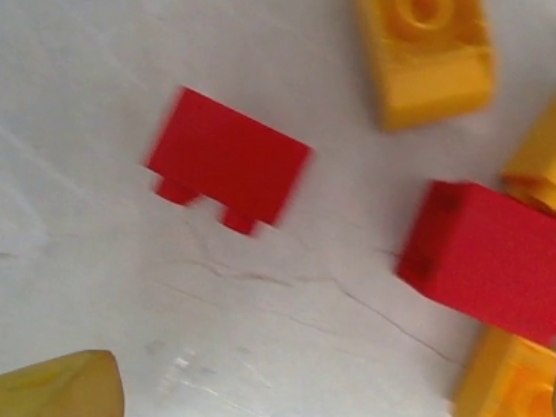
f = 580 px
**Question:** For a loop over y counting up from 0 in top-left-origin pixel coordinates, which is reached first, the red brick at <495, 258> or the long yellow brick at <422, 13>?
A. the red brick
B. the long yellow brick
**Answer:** B

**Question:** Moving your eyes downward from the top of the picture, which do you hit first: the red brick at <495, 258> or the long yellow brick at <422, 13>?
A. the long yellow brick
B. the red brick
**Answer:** A

